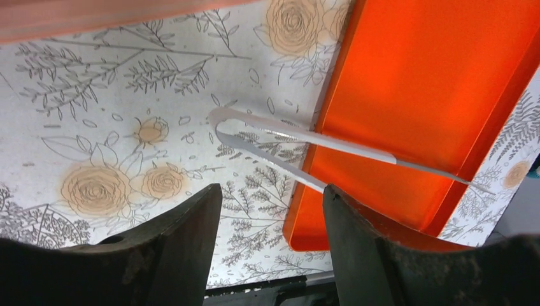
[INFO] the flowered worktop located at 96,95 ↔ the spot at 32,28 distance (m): 0.041
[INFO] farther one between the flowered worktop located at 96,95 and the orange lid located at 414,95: orange lid
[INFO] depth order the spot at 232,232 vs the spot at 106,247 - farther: spot at 232,232
